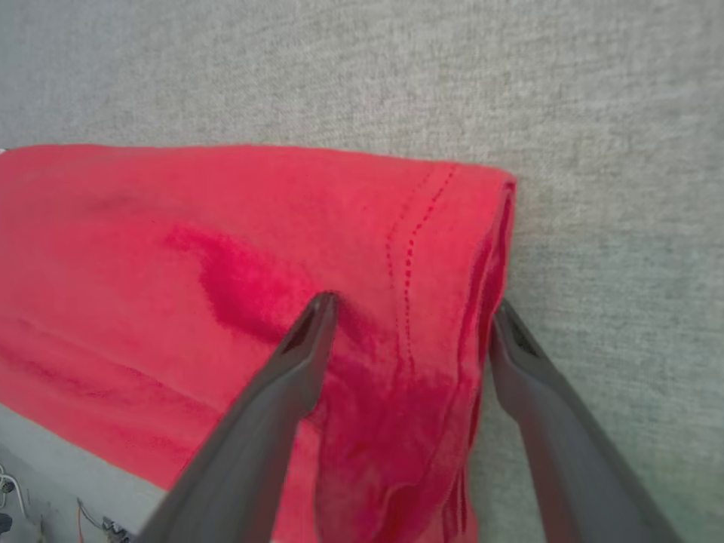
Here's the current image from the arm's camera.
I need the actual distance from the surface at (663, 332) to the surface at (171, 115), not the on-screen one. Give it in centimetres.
16.5
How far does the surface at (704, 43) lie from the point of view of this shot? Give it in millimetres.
66
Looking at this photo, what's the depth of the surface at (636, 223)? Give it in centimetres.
7.5
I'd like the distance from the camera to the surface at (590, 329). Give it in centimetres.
8.2
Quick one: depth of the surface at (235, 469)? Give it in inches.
2.5
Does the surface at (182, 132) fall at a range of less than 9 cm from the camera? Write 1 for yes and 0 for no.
0
